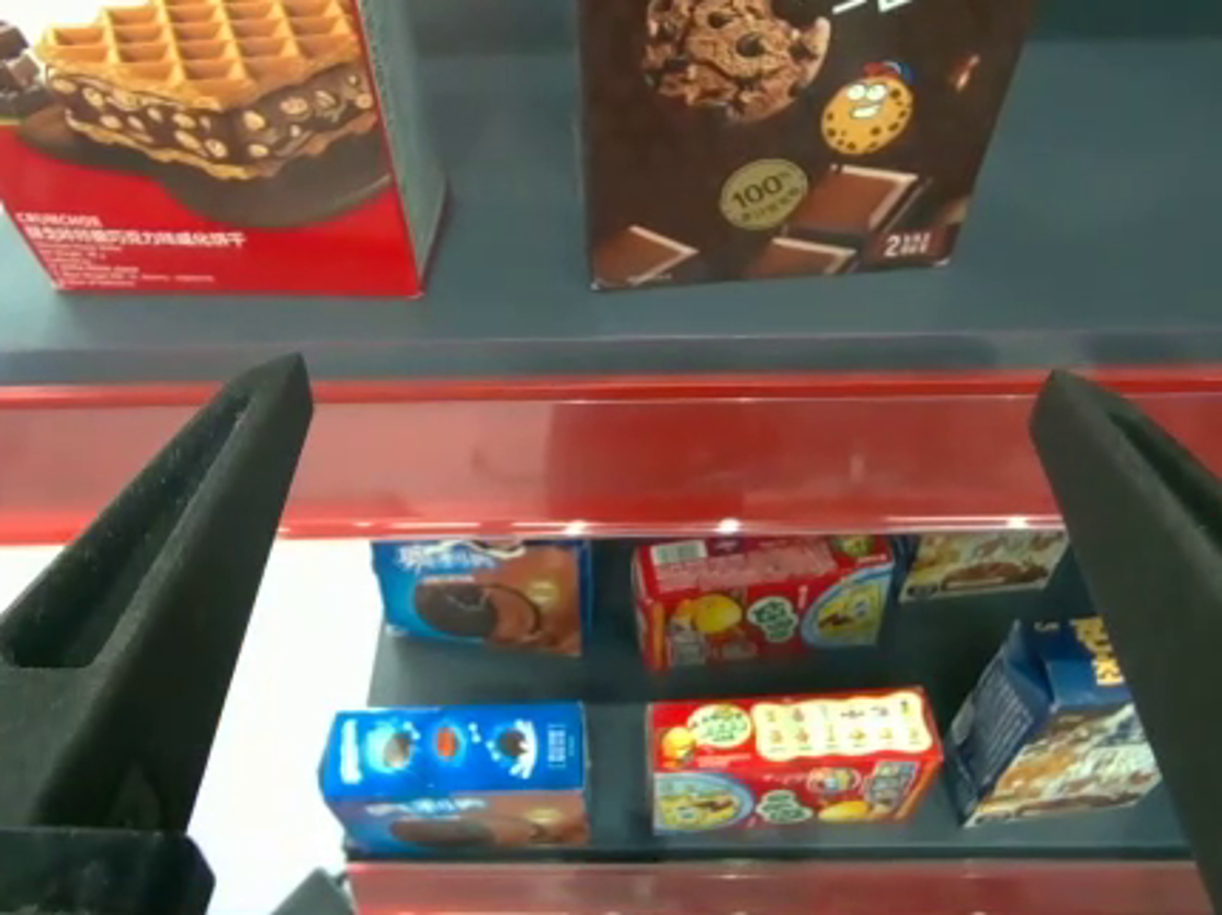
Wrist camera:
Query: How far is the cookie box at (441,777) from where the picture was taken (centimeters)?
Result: 43.9 centimeters
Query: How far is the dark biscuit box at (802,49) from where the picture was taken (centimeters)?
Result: 16.7 centimeters
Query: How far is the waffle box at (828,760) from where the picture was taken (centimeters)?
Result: 43.8 centimeters
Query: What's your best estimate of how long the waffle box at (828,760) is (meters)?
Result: 0.136 meters
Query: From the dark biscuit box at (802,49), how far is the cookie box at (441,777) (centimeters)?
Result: 37.1 centimeters
